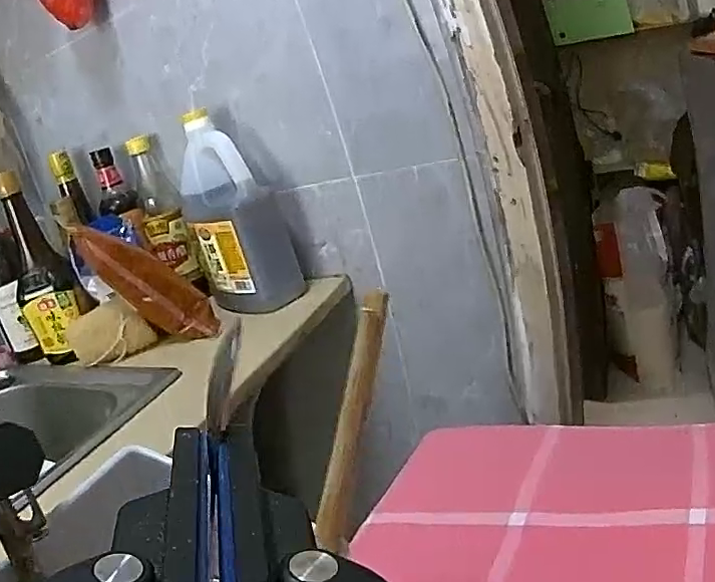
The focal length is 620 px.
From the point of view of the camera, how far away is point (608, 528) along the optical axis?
29.3 cm

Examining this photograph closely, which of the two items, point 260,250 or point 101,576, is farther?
point 260,250

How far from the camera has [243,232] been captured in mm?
695

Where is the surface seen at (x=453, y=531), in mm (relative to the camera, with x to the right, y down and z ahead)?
(61, 135, 334)

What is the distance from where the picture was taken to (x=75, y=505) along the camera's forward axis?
17.1 centimetres

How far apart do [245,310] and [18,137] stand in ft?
1.77

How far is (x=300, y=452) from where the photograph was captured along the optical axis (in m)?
0.94

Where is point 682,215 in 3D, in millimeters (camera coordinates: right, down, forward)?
(876, -190, 1470)

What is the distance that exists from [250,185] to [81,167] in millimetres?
357

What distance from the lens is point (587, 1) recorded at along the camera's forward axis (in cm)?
149.1

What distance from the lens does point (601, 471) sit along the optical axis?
0.34 metres

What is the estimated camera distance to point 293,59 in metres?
0.68

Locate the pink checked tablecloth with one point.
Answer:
(696,566)

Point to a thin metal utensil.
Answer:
[225,375]

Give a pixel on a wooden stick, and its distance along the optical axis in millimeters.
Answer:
(355, 415), 169 millimeters

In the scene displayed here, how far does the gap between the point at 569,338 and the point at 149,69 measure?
0.66m

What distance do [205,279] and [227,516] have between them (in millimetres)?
734

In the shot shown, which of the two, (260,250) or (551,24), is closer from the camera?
(260,250)

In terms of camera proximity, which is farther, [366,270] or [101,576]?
[366,270]

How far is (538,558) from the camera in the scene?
11.60 inches
